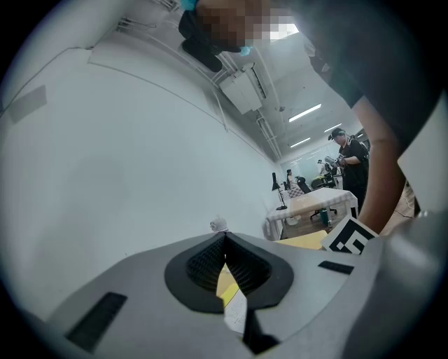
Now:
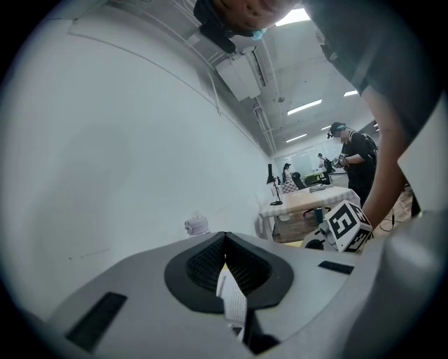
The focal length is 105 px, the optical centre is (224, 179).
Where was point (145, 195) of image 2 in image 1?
[180, 205]
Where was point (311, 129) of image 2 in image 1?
[315, 132]
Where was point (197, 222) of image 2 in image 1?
[219, 222]
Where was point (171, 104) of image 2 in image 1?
[189, 129]
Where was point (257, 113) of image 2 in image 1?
[260, 124]
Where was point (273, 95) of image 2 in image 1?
[274, 104]
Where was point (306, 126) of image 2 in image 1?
[309, 129]
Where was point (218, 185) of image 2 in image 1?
[230, 194]
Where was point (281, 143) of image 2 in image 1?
[286, 148]
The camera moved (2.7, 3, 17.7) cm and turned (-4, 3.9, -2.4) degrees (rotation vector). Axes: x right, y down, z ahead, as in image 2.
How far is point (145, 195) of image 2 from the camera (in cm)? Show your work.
Match in image 1: (180, 205)
Lens distortion: too large to triangulate
Depth by eye ~ 35.0 cm
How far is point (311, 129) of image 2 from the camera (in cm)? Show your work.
Match in image 1: (315, 132)
Lens distortion: too large to triangulate
Depth by eye ~ 452.6 cm
